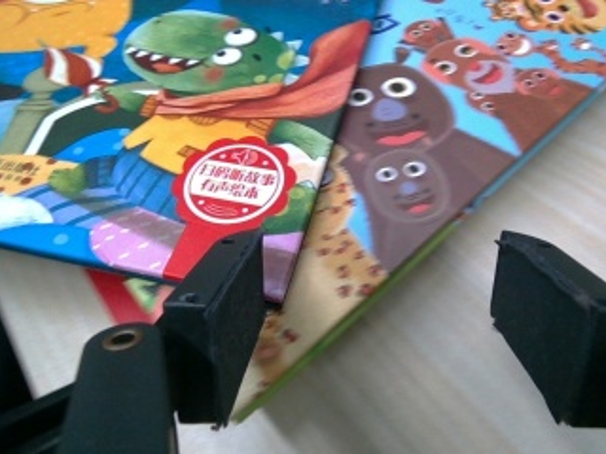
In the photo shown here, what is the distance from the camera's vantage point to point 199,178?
0.12 m

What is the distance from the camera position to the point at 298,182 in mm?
126

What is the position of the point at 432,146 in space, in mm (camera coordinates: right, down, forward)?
(45, -28, 138)

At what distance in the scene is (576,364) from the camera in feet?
0.21

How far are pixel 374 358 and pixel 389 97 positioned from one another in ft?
0.31

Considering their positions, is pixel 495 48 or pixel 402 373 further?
pixel 495 48

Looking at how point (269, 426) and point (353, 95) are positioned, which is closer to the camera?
point (269, 426)

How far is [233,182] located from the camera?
0.12 meters

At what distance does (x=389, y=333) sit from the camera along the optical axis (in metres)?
0.14

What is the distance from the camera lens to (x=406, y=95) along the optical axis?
0.15 metres

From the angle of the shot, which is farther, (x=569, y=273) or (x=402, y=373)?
(x=402, y=373)

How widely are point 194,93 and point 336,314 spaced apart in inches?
3.88

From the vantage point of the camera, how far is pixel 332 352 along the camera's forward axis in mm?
137

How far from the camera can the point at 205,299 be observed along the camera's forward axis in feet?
0.22

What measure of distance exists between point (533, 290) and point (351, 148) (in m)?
0.08

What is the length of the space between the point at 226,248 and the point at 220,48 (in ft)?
0.39

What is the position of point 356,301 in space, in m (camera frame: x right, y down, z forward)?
(0.015, 0.020, 0.111)
